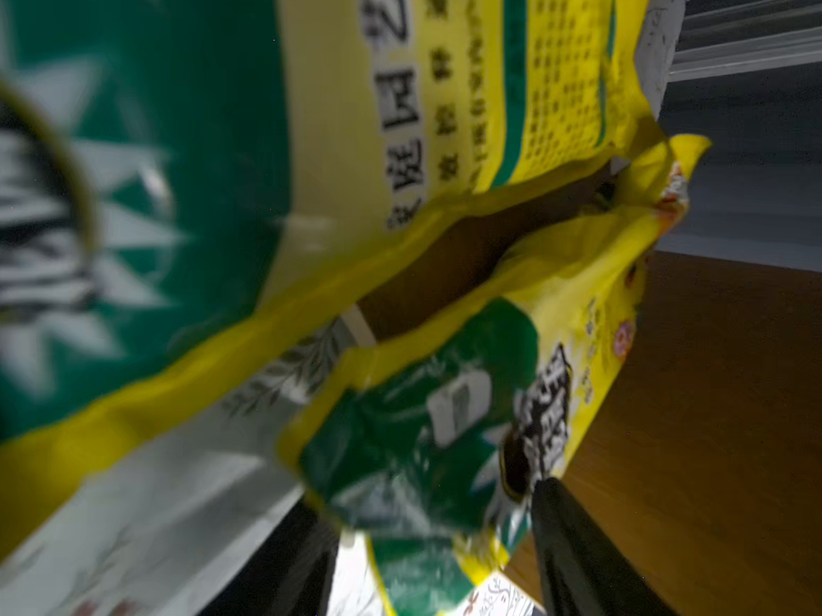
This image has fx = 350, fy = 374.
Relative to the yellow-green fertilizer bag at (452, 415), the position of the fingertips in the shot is lower.
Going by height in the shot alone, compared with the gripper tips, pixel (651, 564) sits lower.
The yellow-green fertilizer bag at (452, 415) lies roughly 1.7 inches from the fingertips.
